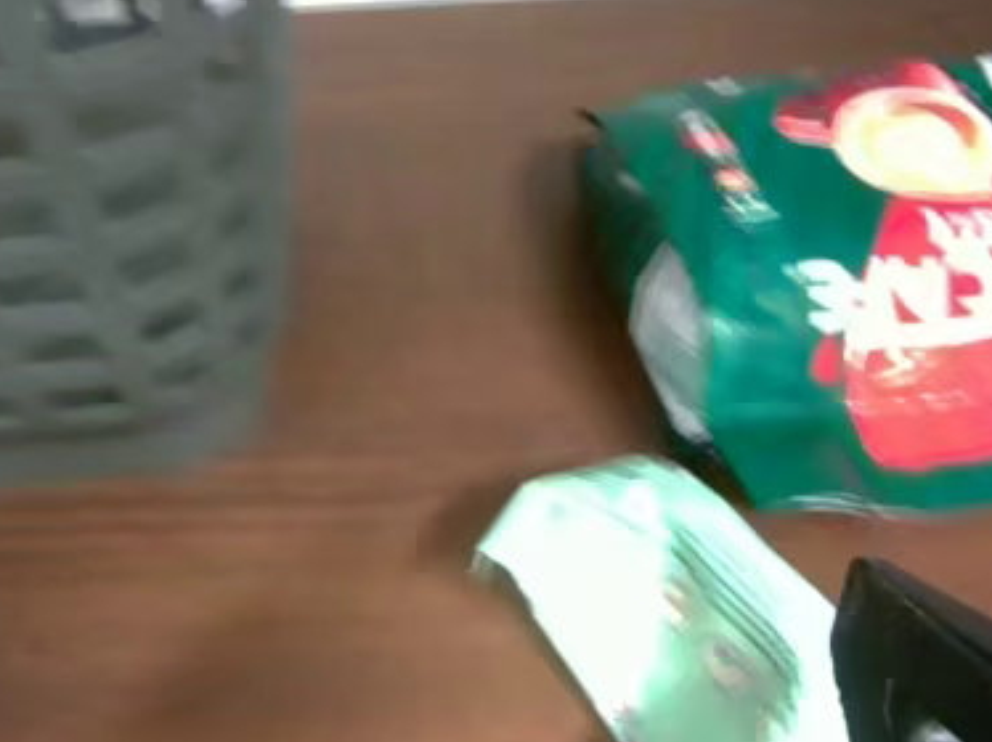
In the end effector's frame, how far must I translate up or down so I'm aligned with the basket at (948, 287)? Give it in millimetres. Down: 43 millimetres
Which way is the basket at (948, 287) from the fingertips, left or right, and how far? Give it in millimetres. Right: 171 millimetres
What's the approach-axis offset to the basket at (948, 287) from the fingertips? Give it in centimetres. 17.7 centimetres
